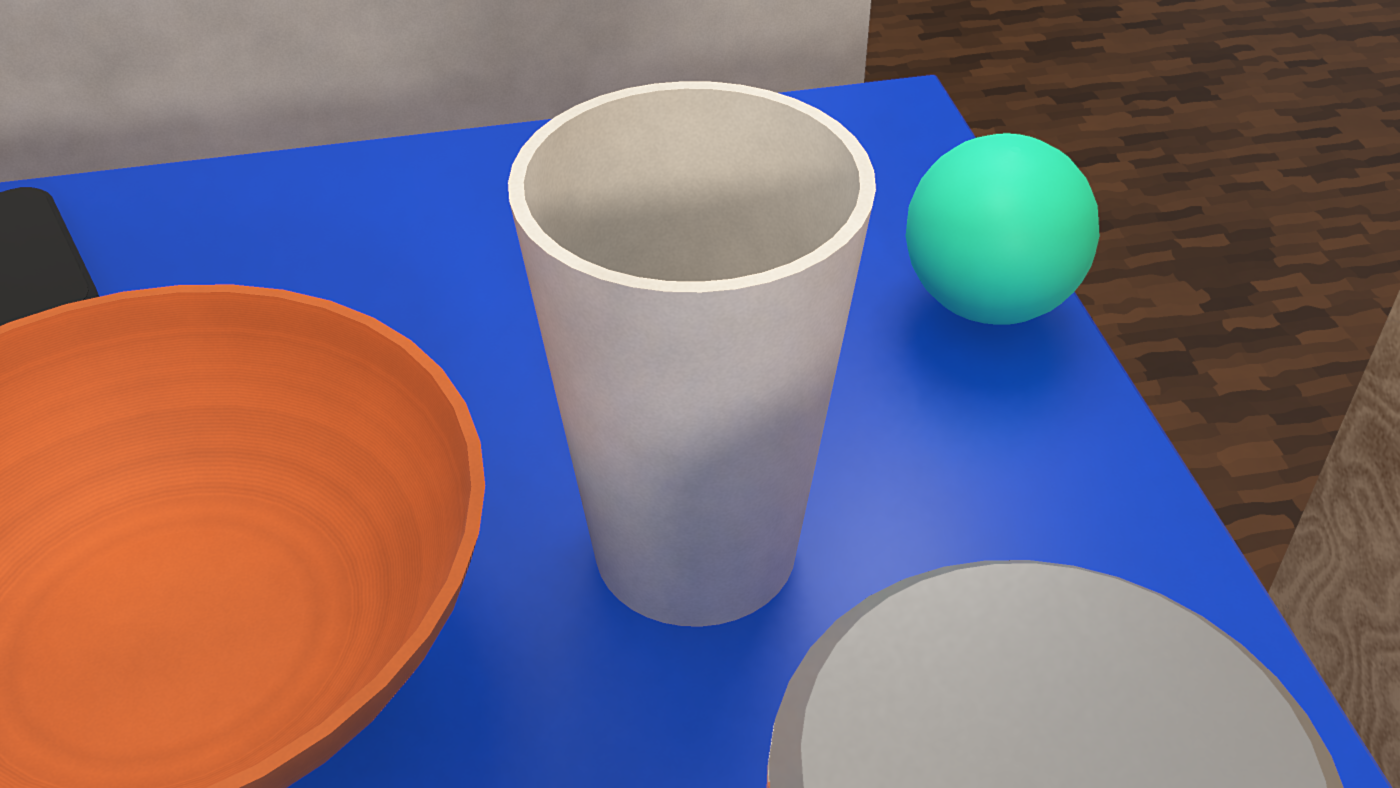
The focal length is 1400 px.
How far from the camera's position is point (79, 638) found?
1.062 ft

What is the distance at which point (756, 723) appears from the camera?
1.020 feet

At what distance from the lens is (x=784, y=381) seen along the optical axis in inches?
10.75

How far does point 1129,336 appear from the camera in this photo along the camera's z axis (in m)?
1.527

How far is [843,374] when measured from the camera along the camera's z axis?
1.295 ft

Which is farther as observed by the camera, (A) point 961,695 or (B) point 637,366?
(B) point 637,366

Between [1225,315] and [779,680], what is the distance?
136.5 centimetres

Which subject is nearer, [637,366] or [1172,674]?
[1172,674]

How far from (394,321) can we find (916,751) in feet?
0.884

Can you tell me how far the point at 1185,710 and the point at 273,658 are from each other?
8.33 inches

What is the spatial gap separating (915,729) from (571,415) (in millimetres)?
130

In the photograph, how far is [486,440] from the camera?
0.376m

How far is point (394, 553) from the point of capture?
331 millimetres

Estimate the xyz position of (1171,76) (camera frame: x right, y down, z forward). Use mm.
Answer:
(648, -437, 1924)

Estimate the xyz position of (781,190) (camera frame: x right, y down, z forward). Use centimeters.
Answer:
(1.8, -4.4, 30.4)

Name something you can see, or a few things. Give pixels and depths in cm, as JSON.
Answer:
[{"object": "cup", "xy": [687, 361], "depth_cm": 26.1}]

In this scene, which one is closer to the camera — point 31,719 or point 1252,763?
point 1252,763

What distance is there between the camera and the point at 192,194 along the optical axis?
0.460m
